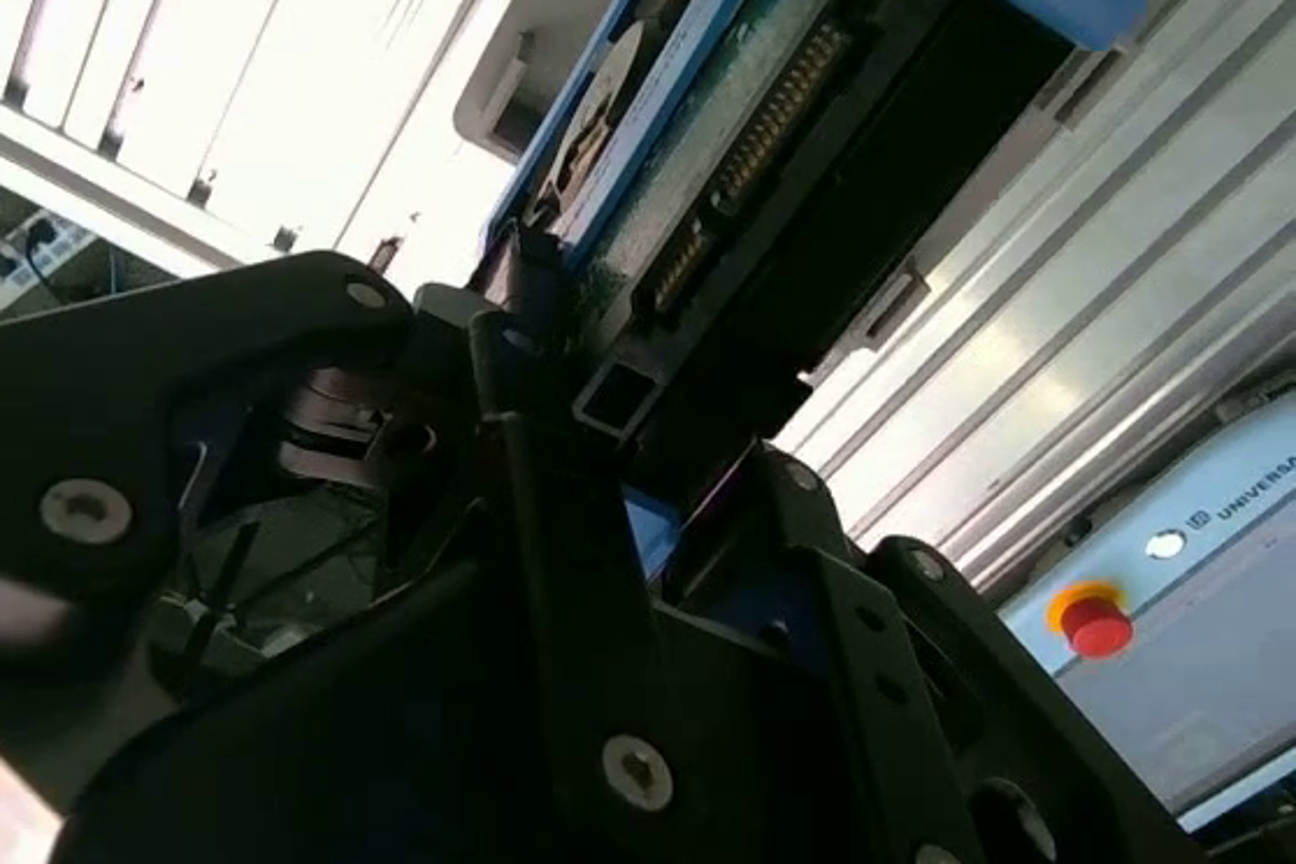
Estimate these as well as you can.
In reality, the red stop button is 32 mm wide.
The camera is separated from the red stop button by 434 mm.
